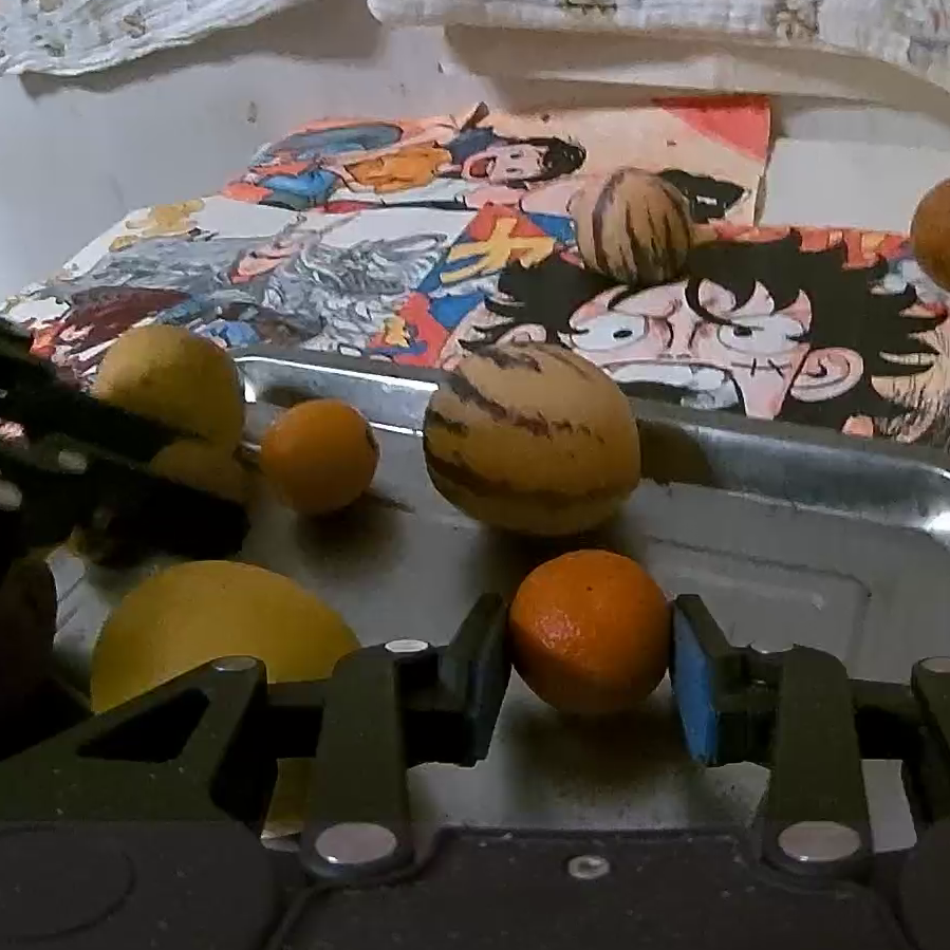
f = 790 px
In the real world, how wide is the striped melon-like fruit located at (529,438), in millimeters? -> 52 mm.
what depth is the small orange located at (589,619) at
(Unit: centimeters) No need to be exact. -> 13 cm.
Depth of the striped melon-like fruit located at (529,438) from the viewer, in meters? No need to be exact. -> 0.18 m.
